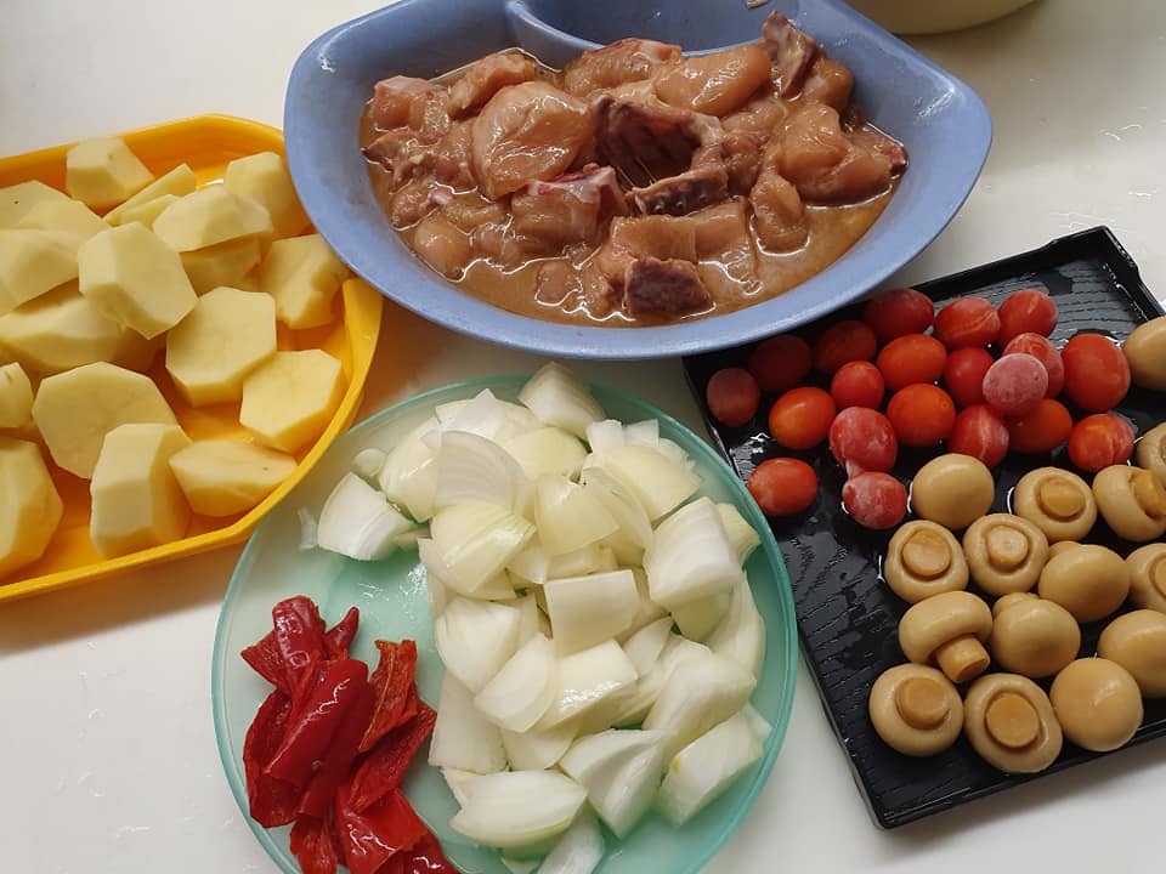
i wonder if the cherry tomato at <1094, 372> is wider than 2 inches
1) No
2) Yes
1
How much is the width of the button mushroom at <916, 710>?
1) 2 inches
2) 1 inch
2
Verify: width of the diced potato piece at <92, 410> > 2 inches?
1) No
2) Yes
1
